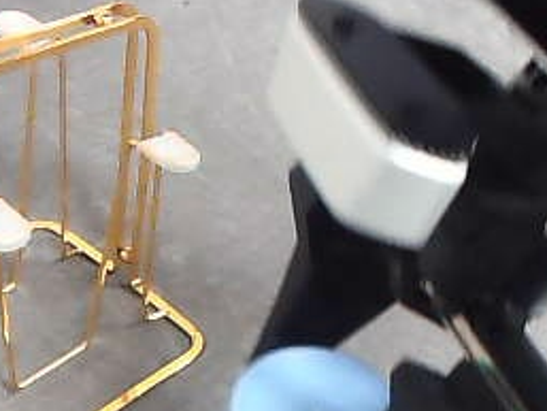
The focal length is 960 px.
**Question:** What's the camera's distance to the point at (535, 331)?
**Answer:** Around 60.0 centimeters.

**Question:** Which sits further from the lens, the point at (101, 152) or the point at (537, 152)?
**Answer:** The point at (101, 152).

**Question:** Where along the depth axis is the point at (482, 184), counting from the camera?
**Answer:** Around 26.4 centimeters.

